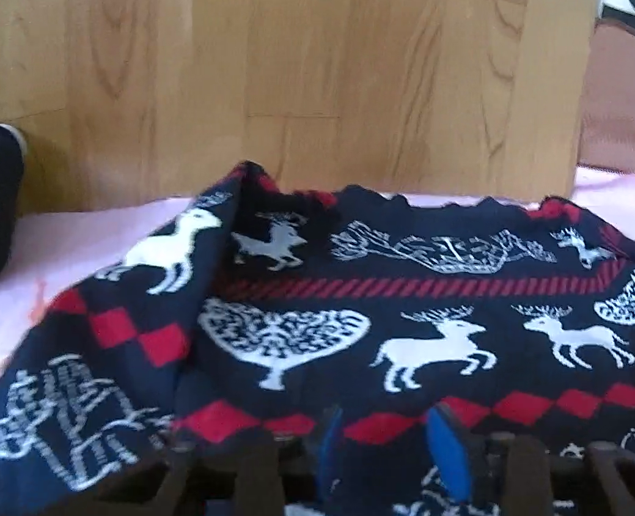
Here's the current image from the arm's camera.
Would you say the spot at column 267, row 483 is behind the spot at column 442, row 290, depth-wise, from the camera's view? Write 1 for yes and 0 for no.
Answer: 0
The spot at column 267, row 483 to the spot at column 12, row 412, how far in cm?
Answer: 14.8 cm
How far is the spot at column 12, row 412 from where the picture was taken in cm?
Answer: 15.6 cm
